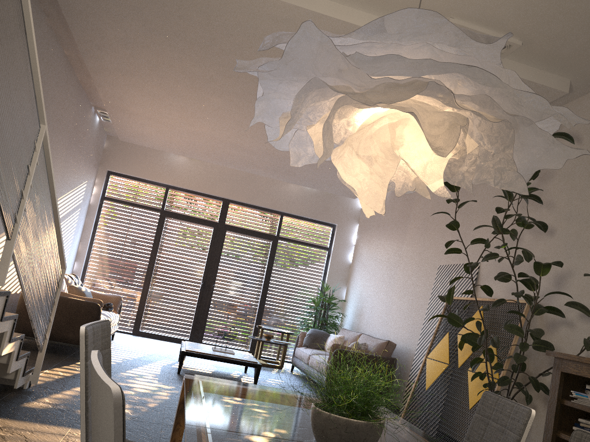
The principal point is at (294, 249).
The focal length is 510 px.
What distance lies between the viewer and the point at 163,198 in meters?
9.76

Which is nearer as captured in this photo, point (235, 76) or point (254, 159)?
point (235, 76)

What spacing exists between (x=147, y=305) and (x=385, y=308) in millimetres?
4473

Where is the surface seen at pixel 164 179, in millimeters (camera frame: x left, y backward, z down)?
(2478, -9688, -1315)

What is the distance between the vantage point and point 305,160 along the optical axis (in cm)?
202

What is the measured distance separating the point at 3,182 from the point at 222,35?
274cm

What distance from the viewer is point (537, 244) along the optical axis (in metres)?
4.90

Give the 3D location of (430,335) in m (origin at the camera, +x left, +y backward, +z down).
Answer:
(-1.68, -6.33, 1.07)

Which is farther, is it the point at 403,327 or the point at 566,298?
the point at 403,327

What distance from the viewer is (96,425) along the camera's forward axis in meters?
1.02

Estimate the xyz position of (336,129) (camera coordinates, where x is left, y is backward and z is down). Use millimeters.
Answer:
(-148, -1802, -422)

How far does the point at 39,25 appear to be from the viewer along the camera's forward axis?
5.18 m

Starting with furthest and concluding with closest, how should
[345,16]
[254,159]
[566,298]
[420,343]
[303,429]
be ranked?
[254,159] → [420,343] → [566,298] → [345,16] → [303,429]

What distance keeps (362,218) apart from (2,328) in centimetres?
778

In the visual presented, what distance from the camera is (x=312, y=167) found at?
8.44m

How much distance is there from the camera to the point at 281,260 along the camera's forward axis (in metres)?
10.2

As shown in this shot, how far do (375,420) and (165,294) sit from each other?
8644 millimetres

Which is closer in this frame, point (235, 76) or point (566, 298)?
point (566, 298)

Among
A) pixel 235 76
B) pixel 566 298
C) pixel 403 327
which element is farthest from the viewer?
pixel 403 327

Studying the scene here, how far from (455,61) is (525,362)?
4.00 metres

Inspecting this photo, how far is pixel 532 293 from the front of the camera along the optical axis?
4.81 metres

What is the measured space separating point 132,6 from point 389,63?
157 inches

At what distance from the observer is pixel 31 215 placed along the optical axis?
3235 millimetres
